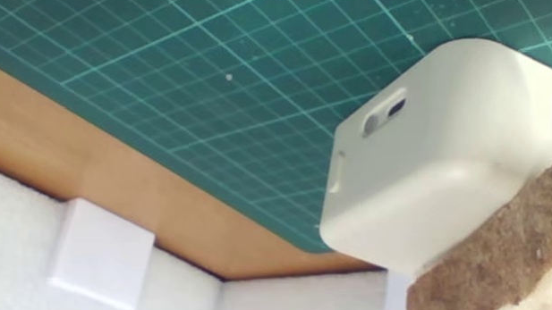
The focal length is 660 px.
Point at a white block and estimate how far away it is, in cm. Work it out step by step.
Position in the image: (102, 253)
Edges: (57, 241), (147, 268)
Apparent size = √((147 − 57)² + (268 − 241)²) = 94 px
Actual size ≈ 7.7 cm
Depth = focal length × actual size / apparent size = 660 × 7.7 / 94 = 54.1 cm
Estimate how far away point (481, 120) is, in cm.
24.1
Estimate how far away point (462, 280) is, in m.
0.269
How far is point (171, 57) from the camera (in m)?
0.306
